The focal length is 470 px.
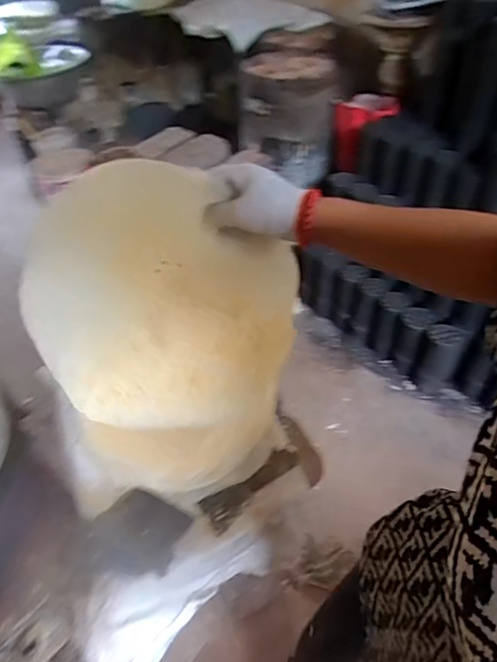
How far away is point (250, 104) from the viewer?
6.394 feet

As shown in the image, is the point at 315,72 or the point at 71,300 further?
the point at 315,72

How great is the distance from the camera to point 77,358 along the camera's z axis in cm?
62.9

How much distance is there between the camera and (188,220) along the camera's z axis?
561 mm

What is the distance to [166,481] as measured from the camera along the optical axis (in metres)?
0.846

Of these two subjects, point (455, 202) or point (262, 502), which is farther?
point (455, 202)

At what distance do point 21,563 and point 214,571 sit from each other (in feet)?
1.008

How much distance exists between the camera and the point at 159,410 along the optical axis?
2.136ft

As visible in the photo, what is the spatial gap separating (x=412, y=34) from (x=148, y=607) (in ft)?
6.991

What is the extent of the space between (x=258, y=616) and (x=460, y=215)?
119.3 cm

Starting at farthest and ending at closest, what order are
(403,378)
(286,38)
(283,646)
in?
(286,38)
(403,378)
(283,646)

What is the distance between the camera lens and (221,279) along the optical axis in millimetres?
591

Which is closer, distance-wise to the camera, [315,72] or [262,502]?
[262,502]

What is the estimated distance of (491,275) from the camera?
1.434 ft

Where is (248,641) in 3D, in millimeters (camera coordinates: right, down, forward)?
(-1, 802, 1218)

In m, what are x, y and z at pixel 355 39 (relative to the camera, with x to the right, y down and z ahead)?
(0.545, -1.480, 2.392)

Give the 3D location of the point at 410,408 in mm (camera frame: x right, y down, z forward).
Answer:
(575, 276, 1673)

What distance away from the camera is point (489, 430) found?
0.953 ft

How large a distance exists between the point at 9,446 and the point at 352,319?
143.9 centimetres

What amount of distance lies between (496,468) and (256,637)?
1212mm

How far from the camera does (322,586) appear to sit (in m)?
1.275

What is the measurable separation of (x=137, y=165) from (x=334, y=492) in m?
1.250

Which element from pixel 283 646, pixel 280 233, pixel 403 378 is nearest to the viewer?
pixel 280 233
